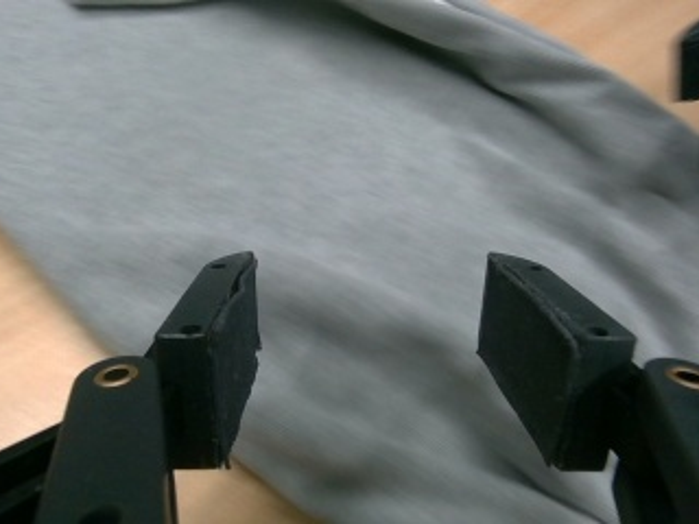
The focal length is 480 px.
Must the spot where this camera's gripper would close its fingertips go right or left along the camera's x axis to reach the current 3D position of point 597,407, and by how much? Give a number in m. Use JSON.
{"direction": "right", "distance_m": 0.034}

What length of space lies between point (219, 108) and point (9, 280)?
0.097 meters

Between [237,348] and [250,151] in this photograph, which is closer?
[237,348]

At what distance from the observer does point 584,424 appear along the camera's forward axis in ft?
0.241

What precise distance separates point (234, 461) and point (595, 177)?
0.173 metres

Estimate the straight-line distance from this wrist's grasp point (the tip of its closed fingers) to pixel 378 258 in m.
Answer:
0.047

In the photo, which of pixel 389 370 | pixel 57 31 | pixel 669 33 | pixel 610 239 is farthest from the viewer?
pixel 669 33

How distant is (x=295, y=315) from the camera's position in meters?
0.141

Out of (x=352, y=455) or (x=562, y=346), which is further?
(x=352, y=455)

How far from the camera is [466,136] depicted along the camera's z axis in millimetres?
200

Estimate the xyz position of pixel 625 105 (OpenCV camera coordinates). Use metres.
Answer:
(0.113, -0.064, 0.199)

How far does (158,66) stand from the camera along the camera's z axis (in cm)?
19.5

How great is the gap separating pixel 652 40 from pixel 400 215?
0.738 ft

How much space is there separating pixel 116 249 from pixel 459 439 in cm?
11.5

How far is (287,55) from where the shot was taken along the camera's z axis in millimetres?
208

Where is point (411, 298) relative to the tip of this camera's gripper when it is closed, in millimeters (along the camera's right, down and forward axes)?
(15, 3, 32)

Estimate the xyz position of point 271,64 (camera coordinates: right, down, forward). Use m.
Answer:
(-0.034, -0.086, 0.204)

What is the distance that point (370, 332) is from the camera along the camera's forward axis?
13.3 centimetres

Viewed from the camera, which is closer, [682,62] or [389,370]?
[389,370]

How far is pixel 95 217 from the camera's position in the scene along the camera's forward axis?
15.2 cm

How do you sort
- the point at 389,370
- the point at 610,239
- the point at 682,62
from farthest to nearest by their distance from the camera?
the point at 610,239
the point at 682,62
the point at 389,370

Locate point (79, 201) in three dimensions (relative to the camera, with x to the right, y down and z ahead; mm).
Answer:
(-91, -20, 155)

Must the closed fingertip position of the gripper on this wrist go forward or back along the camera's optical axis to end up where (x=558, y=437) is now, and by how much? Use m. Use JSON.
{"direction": "back", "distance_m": 0.039}

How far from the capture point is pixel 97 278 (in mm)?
142

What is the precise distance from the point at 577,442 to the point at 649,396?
15 millimetres

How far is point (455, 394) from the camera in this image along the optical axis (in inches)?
4.93

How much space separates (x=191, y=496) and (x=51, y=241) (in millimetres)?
91
